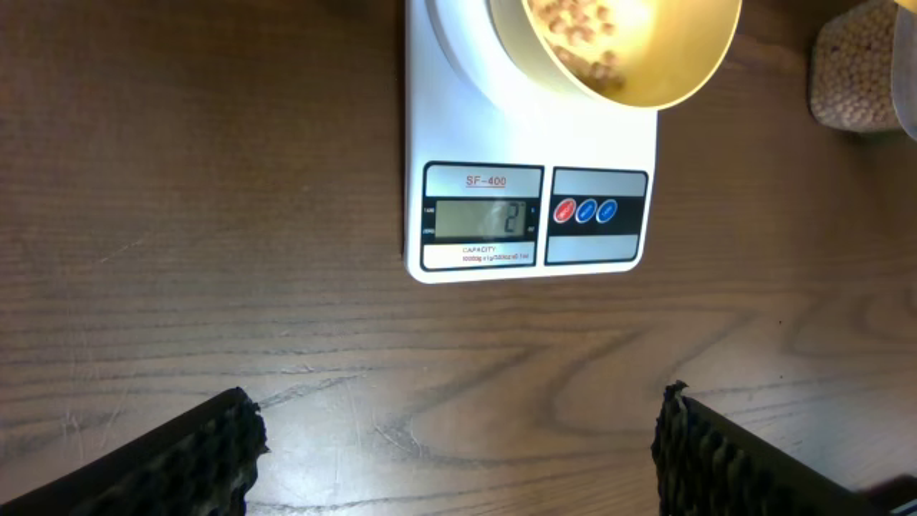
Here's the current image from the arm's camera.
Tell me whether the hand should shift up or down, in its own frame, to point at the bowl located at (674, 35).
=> Up.
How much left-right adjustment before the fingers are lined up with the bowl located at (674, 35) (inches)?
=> 4.1 in to the right.
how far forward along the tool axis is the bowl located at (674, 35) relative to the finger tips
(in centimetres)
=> Approximately 18.5 cm.
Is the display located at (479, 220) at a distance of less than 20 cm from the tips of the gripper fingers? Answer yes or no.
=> Yes.
